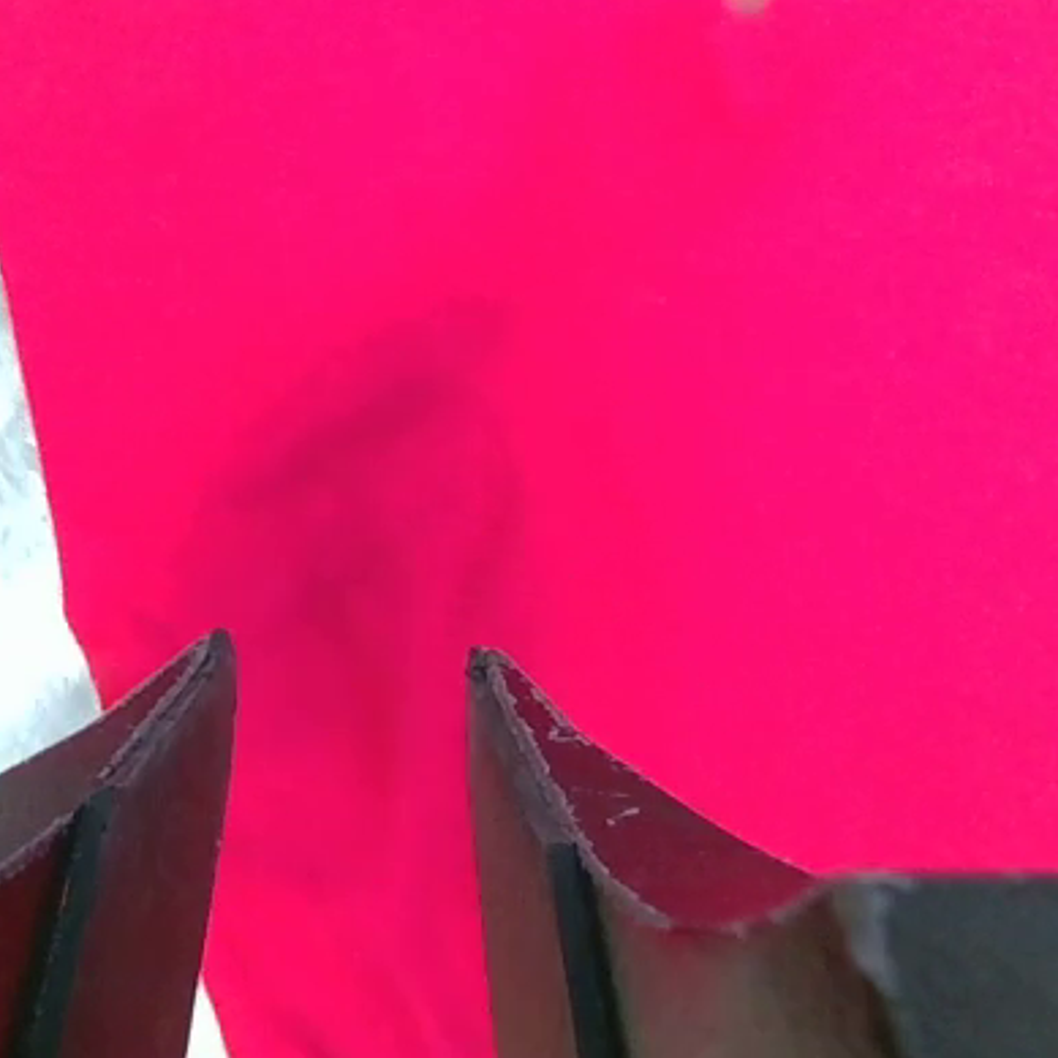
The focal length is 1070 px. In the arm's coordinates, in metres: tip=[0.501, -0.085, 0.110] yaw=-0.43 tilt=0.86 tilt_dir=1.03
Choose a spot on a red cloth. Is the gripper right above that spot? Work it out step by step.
Red cloth: pixel (667, 373)
Spot straight below the gripper: (314, 607)
Offset right in the picture ≈ 0.082 m
Offset up in the picture ≈ 0.055 m
Picture right, in the arm's axes = (cos(yaw), sin(yaw)) = (cos(-0.43), sin(-0.43)) = (0.909, -0.417)
Picture up, in the arm's axes = (-sin(yaw), cos(yaw)) = (0.417, 0.909)
Move = offset right · picture right + offset up · picture up = 0.082 · (0.909, -0.417) + 0.055 · (0.417, 0.909) = (0.097, 0.016) m
Target = tip + move = (0.501, -0.085) + (0.097, 0.016) = (0.598, -0.069) m
Length of the move = √(0.097² + 0.016²) = 0.098 m
Lined up (within 0.02 m)? 0.098 ≥ 0.02, so no
